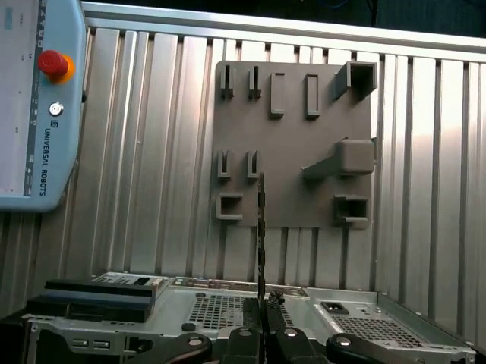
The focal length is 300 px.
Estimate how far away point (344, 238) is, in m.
0.392
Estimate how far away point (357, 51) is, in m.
0.410
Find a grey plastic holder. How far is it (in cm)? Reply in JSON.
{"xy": [284, 123], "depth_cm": 39.1}
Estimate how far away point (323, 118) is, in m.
0.393
